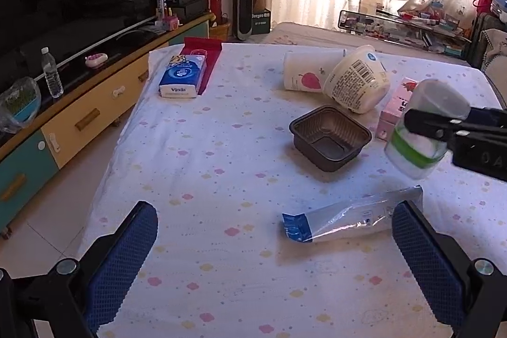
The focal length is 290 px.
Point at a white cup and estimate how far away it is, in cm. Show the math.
Position in the image: (307, 70)
Opposite edges: (311, 92), (314, 50)
Span in the image = sqrt((314 - 311)^2 + (92 - 50)^2) = 42 px
Actual span ≈ 5.9 cm
Distance from the camera = focal length * actual span / span in the image = 290 * 5.9 / 42 = 40.7 cm
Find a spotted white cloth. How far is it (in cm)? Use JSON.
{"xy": [227, 287], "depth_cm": 19.0}
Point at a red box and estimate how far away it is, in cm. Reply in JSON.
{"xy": [212, 61], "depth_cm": 46.1}
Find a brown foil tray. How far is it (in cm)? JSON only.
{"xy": [331, 136], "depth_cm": 33.0}
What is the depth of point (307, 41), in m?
2.19
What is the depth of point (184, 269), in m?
0.20
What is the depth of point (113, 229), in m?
0.22
